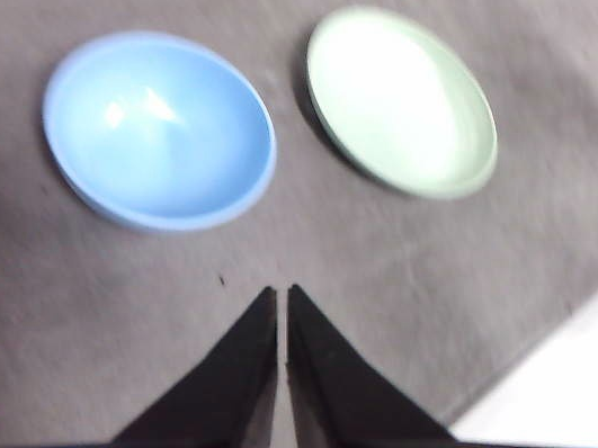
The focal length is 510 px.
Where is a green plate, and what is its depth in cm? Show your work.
Location: (399, 101)
Edges: (319, 23), (481, 185)
Span in pixels = sqrt((481 - 319)**2 + (185 - 23)**2) = 229 px
Actual span ~ 20.4 cm
Distance = focal length * actual span / span in pixels = 510 * 20.4 / 229 = 45.4 cm
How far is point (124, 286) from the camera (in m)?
0.309
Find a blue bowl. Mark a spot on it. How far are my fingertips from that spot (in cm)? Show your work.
Where the fingertips would meet: pixel (287, 301), depth ~ 12.3 cm
Blue bowl: pixel (160, 133), depth ~ 36.2 cm
Ahead = object depth - fingertip depth = 36.2 - 12.3 = 23.9 cm
Right of the fingertips ~ -8.8 cm
Down from the fingertips ~ -6.2 cm
Distance = sqrt(ahead**2 + right**2 + down**2) = sqrt(23.9**2 + (-8.8)**2 + (-6.2)**2) = 26.2 cm
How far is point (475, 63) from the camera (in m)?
0.581
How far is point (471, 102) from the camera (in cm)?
51.5
